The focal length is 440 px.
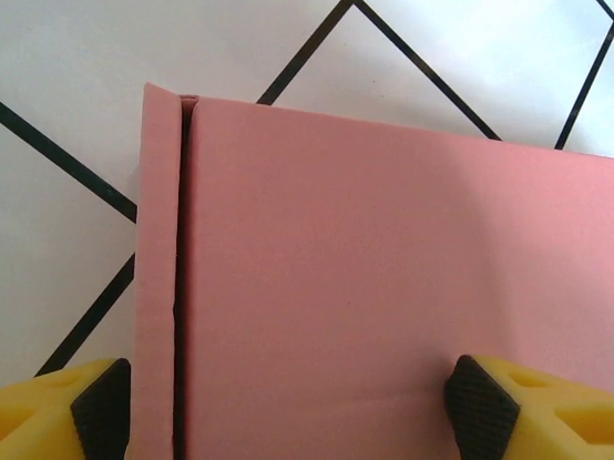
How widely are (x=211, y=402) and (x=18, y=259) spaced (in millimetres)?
57

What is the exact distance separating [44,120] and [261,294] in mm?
68

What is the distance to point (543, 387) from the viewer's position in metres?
0.08

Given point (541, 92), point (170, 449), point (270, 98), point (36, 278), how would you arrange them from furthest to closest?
point (541, 92)
point (270, 98)
point (36, 278)
point (170, 449)

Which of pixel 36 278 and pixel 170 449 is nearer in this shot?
pixel 170 449

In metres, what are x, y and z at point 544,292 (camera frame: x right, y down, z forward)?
(0.062, 0.016, 0.116)

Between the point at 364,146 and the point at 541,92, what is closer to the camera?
the point at 364,146

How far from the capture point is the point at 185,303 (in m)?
0.08

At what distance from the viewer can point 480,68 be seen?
0.16 m

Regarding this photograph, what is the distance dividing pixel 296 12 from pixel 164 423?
0.12m

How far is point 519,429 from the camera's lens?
0.07 metres

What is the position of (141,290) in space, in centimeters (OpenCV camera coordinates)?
(-3.0, 1.1, 7.9)

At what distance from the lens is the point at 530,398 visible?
74 millimetres

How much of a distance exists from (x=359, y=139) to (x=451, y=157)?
0.03m

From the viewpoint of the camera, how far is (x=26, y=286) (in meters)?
0.10

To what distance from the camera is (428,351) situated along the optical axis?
10.1cm

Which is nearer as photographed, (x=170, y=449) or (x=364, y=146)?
(x=170, y=449)

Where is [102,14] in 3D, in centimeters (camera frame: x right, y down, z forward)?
(-5.3, -5.6, 11.0)

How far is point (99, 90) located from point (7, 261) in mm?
47

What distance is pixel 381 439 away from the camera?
93mm

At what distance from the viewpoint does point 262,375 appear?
0.09 meters

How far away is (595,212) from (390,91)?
0.230 feet

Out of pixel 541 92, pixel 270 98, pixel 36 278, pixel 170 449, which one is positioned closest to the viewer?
pixel 170 449
